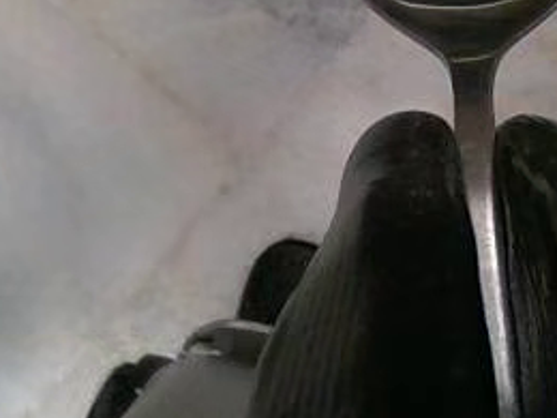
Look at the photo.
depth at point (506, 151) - 8 cm
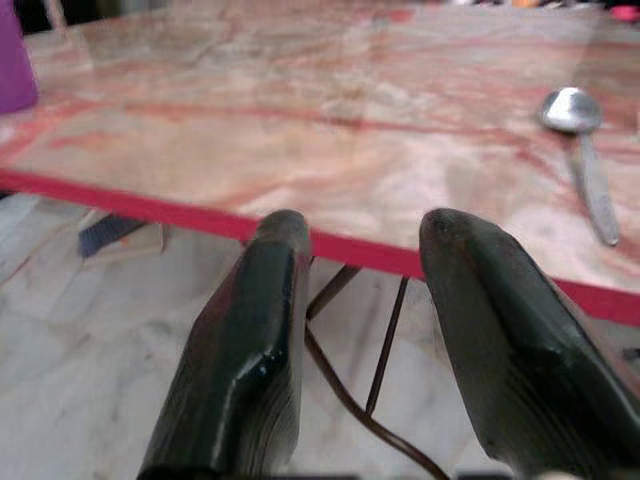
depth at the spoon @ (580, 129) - 27 cm
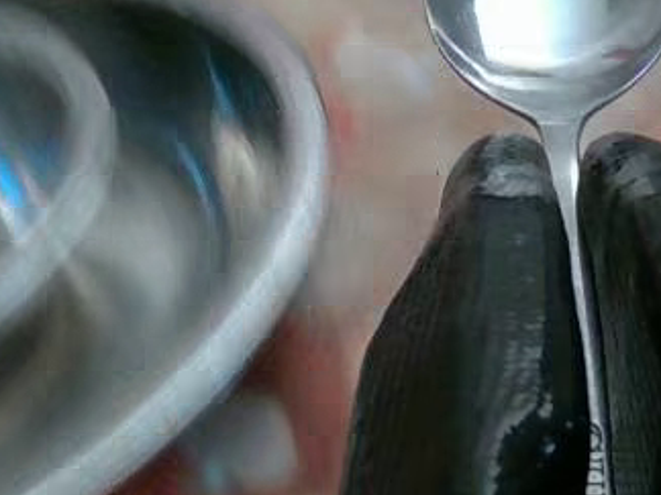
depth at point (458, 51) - 12 cm
